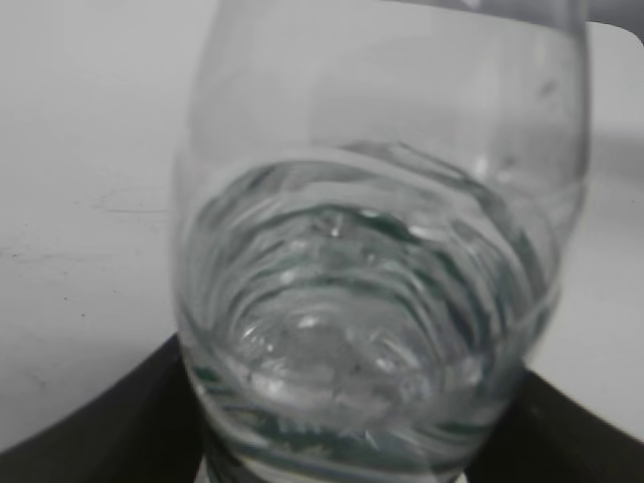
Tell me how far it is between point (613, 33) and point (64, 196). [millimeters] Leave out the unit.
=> 489
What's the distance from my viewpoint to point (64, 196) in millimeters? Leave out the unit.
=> 254
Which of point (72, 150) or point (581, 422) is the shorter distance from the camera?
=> point (581, 422)
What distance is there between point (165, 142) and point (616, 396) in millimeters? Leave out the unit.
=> 257
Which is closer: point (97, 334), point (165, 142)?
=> point (97, 334)
